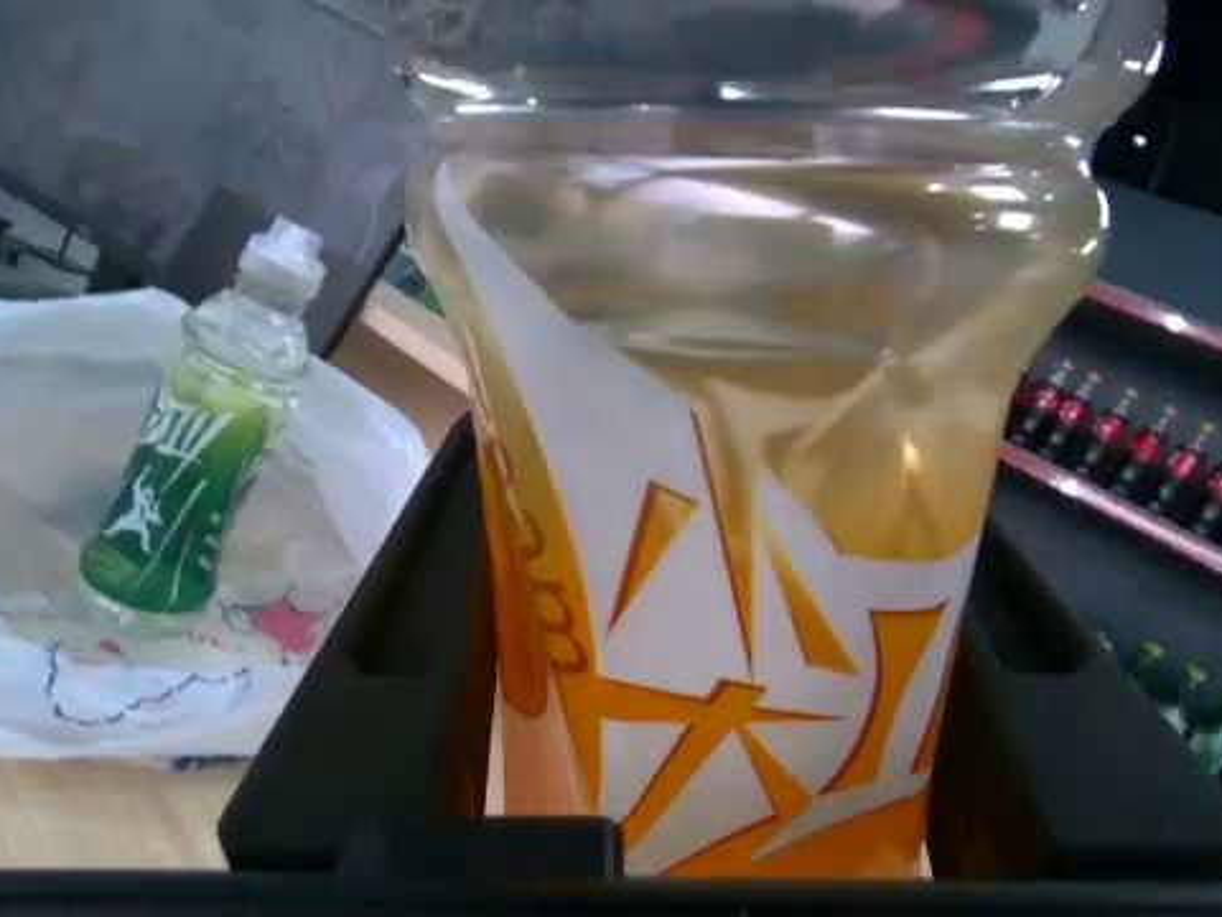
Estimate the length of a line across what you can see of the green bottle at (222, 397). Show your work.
True size ~ 23.0 cm
Edge pixels: (125, 626), (297, 225)
Apparent size = sqrt((297 - 125)**2 + (626 - 225)**2) = 436 px
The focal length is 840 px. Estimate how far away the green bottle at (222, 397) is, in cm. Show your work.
Depth = focal length * true size / apparent size = 840 * 23.0 / 436 = 44.3 cm
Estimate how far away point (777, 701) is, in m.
0.079
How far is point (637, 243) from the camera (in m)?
0.073
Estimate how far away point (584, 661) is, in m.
0.080
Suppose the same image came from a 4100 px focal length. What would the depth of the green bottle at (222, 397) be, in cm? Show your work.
Depth = focal length * true size / apparent size = 4100 * 23.0 / 436 = 216.3 cm
